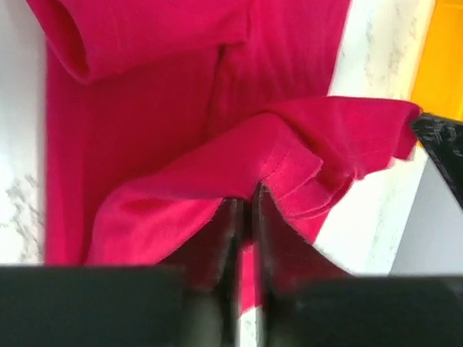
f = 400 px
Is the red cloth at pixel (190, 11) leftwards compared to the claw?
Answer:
Yes
